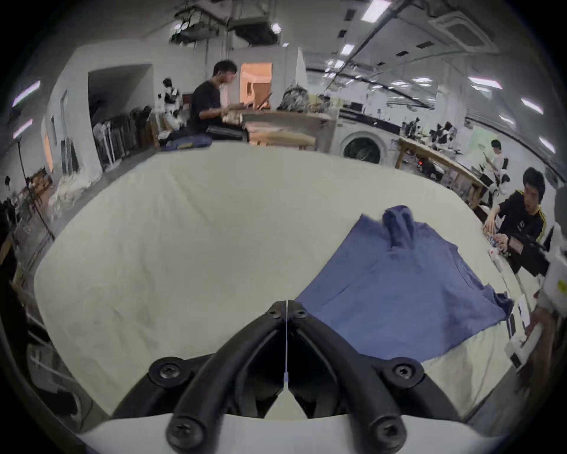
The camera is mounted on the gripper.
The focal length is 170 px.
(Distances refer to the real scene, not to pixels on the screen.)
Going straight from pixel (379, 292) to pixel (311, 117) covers 145 centimeters.
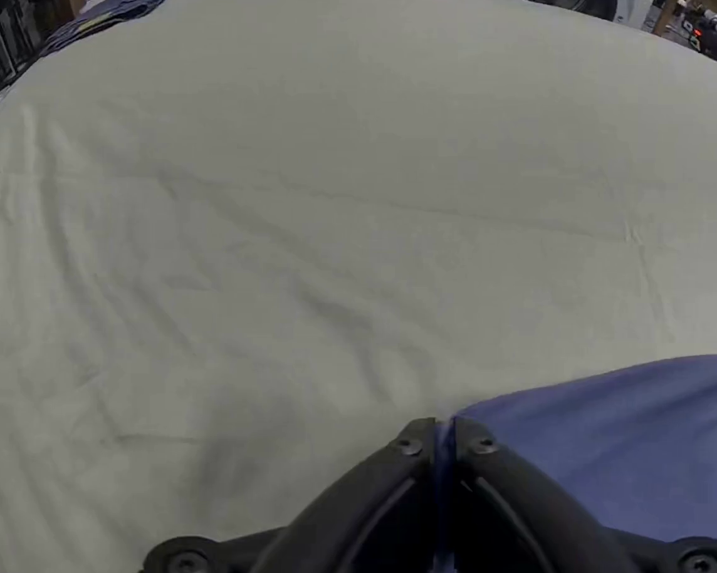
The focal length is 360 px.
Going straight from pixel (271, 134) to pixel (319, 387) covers 20 centimeters.
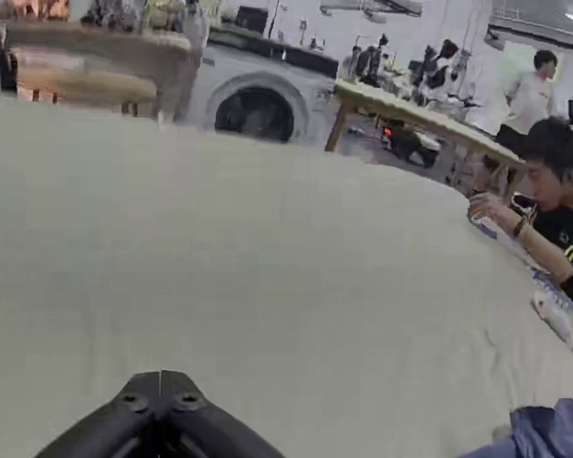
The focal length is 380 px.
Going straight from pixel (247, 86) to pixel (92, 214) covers 115 centimeters.
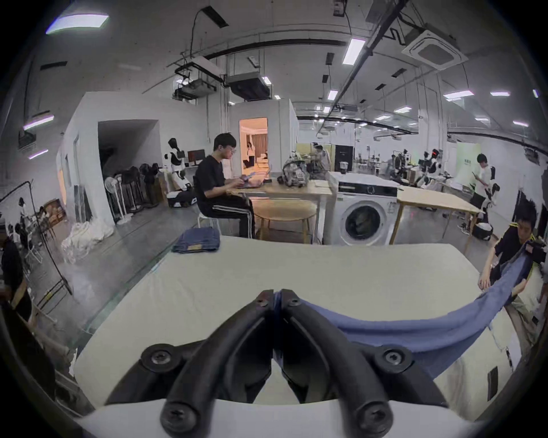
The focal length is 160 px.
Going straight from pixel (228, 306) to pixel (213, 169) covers 128 centimeters.
